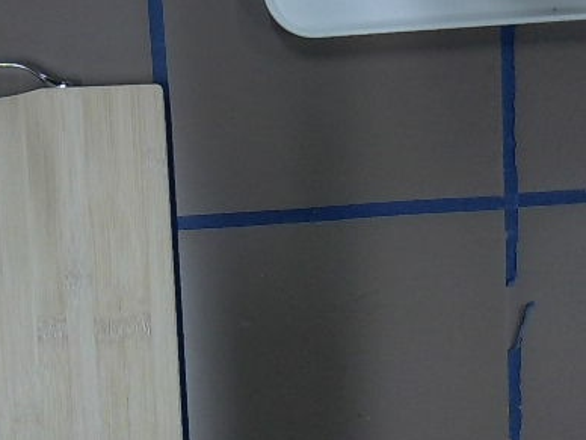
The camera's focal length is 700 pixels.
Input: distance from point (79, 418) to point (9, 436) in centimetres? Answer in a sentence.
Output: That's roughly 4.9 cm.
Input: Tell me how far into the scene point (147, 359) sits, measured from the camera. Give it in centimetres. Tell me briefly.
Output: Roughly 47.2 cm.
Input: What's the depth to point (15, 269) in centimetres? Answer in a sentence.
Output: The camera is 45.3 cm from point (15, 269).
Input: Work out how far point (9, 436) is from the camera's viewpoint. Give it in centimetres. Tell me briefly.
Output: 46.1 cm.
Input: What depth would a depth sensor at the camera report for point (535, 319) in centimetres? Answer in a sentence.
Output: Its depth is about 51.6 cm.
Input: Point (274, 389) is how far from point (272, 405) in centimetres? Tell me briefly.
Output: ~1.2 cm
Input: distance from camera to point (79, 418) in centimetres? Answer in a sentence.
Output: It's about 46.7 cm away.
